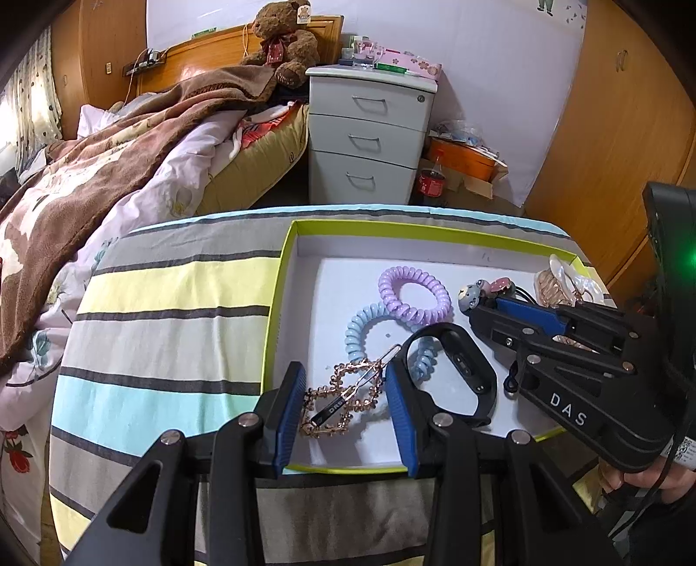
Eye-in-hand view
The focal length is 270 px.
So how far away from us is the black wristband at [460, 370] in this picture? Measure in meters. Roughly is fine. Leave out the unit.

0.14

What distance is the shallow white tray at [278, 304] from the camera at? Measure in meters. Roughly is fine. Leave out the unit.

0.14

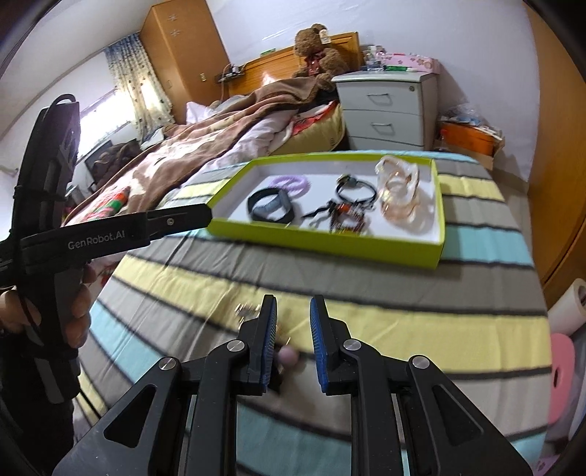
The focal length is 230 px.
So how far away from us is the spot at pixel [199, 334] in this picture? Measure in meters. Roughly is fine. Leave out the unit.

0.19

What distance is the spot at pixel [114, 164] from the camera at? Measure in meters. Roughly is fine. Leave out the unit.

1.69

